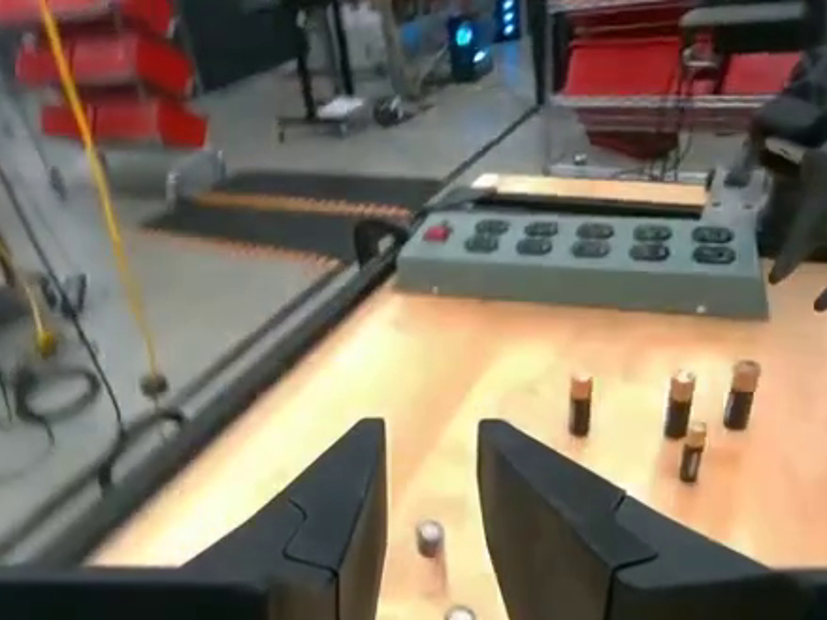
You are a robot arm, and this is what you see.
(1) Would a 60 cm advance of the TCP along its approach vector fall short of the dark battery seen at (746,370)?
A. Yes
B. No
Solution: B.
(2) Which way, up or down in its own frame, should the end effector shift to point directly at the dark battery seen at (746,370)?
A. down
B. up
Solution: A.
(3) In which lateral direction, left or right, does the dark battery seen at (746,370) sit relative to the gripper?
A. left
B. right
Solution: B.
